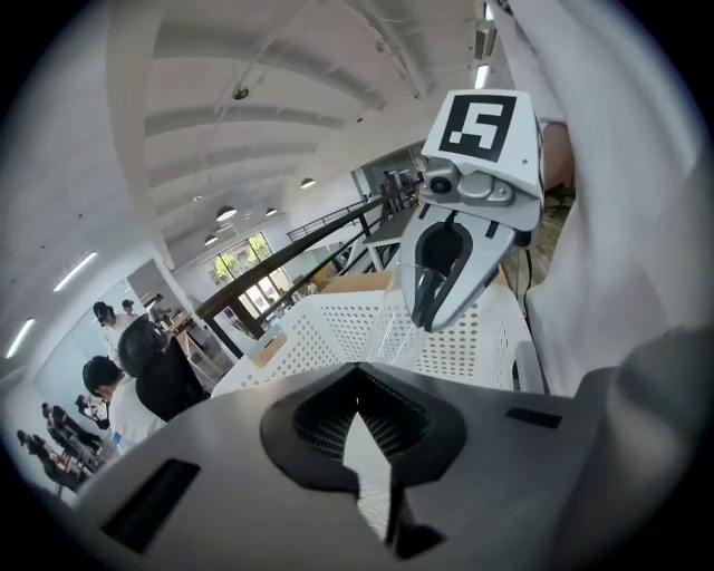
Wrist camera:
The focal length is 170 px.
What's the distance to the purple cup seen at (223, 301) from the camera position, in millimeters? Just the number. not in frame
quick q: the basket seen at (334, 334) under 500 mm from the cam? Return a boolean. true
